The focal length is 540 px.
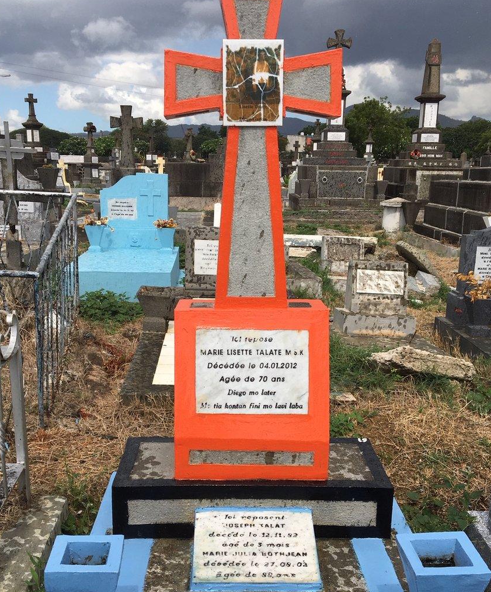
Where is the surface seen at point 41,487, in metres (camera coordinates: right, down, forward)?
(-1.24, 1.16, 3.21)

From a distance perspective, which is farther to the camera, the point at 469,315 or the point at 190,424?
the point at 469,315

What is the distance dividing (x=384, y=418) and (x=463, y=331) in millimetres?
2520

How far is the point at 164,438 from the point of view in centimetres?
306

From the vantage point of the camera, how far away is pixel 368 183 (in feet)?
58.1

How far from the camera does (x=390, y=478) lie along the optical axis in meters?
3.50

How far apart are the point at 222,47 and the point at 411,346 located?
13.9ft

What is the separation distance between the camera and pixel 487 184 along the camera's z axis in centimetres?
1128

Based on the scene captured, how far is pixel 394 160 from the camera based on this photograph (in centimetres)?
2020

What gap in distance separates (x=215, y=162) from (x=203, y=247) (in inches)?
545

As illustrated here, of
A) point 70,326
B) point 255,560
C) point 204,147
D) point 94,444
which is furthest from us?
point 204,147

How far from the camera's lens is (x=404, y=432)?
4.04 metres

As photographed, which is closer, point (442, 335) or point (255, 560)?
point (255, 560)

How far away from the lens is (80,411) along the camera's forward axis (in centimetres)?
428

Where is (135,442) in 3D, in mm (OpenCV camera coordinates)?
(-621, 828, 3012)

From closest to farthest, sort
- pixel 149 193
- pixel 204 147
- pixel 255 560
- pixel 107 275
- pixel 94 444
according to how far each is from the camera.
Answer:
pixel 255 560
pixel 94 444
pixel 107 275
pixel 149 193
pixel 204 147

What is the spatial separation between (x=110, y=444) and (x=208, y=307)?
1.69 m

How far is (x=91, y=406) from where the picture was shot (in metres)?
4.45

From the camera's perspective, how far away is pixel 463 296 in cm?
647

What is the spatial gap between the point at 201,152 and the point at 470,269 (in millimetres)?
57646

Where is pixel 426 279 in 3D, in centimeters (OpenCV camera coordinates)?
(304, -27, 913)

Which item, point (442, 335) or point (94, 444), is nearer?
point (94, 444)

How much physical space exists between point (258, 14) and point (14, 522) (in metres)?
2.74
